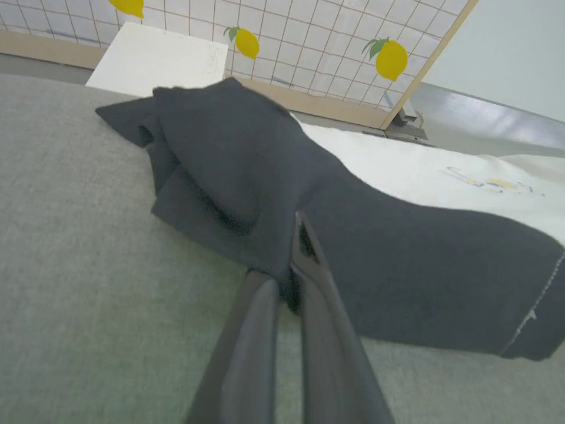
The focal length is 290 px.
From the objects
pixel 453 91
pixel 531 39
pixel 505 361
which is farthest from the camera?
pixel 453 91

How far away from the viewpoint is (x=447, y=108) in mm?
1025

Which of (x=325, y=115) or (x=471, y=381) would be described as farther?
(x=325, y=115)

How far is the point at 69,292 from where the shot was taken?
12.4 centimetres

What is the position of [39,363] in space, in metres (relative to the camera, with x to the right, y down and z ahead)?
(-0.095, 0.059, 0.109)

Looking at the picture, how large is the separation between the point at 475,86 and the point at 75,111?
3.775ft

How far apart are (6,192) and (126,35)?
23.10 inches

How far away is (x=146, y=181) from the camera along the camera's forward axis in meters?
0.165

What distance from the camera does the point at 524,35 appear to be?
797mm

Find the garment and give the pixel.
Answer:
(408,258)

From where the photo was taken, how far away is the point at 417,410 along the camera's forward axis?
0.135 m

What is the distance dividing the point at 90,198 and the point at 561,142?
63.10 inches

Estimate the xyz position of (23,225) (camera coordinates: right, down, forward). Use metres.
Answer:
(-0.126, 0.007, 0.134)

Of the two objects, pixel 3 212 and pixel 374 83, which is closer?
pixel 3 212

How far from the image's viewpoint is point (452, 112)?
3.342 feet

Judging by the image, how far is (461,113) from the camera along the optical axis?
102.9 centimetres

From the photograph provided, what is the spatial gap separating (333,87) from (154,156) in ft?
2.177

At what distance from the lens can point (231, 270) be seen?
147mm
